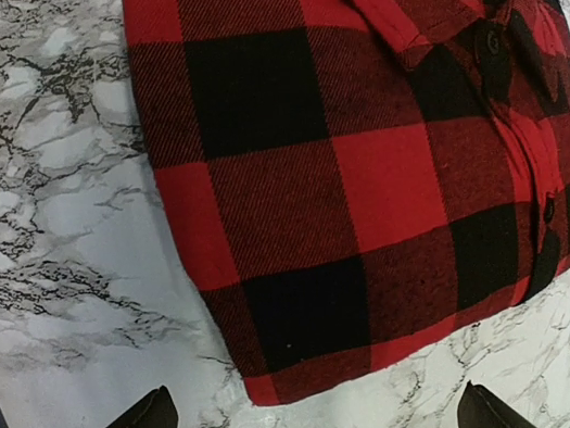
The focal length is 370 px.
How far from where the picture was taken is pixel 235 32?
4.04 inches

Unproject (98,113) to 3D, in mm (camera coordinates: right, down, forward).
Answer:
(-76, -41, 132)

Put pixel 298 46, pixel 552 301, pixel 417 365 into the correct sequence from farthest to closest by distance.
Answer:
pixel 552 301, pixel 417 365, pixel 298 46

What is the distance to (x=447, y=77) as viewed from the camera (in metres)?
0.13

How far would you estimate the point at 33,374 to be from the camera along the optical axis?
0.12 metres

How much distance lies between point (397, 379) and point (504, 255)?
0.09 meters

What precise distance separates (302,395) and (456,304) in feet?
0.23

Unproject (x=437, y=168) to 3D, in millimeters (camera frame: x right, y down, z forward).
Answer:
(54, -16, 122)

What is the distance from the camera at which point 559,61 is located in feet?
0.53

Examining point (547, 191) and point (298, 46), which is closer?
point (298, 46)

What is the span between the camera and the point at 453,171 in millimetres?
124

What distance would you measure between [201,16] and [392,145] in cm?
7.4

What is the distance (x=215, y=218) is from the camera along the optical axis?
10.8 cm

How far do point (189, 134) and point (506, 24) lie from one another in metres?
0.15

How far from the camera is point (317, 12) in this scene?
4.36 inches

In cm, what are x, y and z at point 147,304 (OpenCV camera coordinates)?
(-5.6, 3.6, 13.8)

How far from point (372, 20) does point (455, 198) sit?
0.07 m

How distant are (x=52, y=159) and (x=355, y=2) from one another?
0.13 metres

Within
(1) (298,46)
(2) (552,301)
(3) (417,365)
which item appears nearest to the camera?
(1) (298,46)

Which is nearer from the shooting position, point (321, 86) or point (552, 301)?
point (321, 86)

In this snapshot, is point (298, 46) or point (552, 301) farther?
point (552, 301)

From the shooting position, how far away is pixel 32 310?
0.407 feet

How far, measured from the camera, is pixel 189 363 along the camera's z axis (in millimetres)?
142
